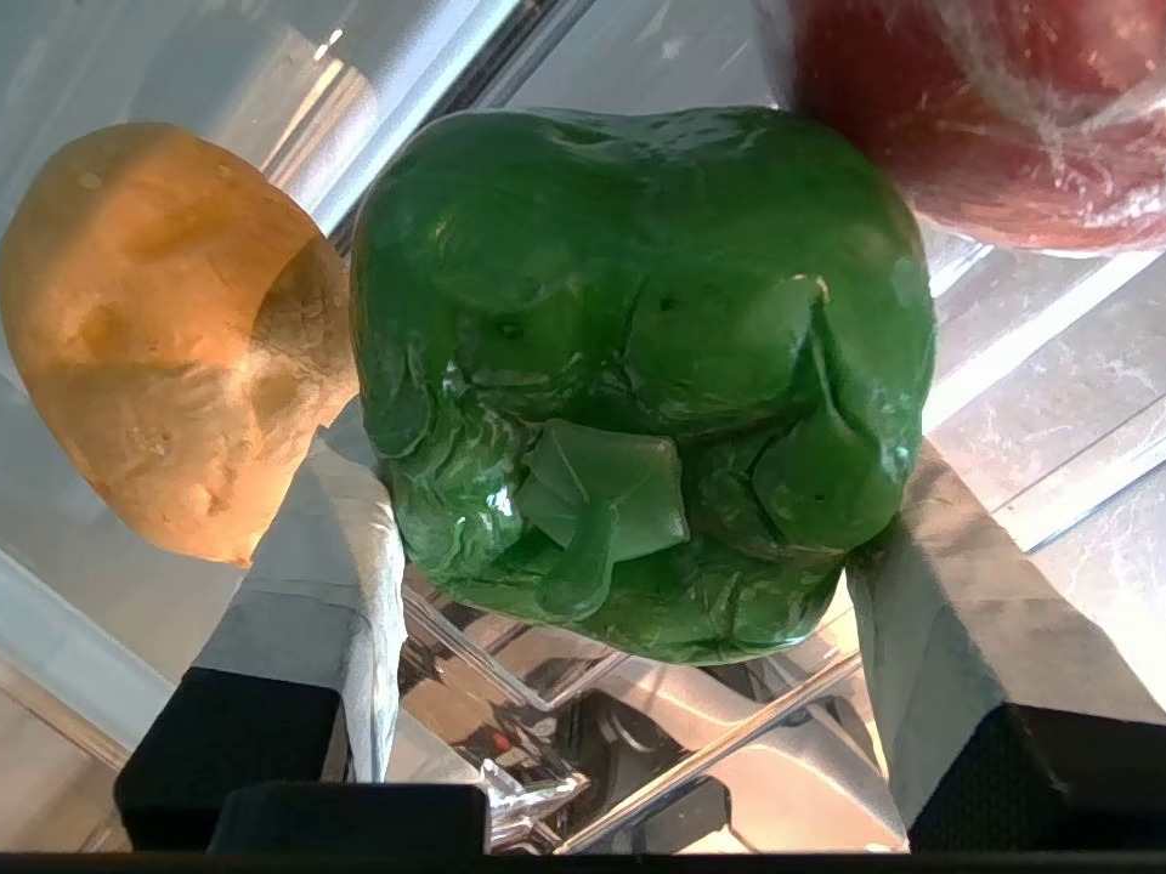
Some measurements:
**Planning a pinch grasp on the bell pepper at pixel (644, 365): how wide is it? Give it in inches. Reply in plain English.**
The estimated width of the bell pepper at pixel (644, 365) is 2.5 in.

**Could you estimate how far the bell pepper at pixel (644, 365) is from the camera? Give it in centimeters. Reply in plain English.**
Relative to the camera, the bell pepper at pixel (644, 365) sits at a depth of 8.2 cm.

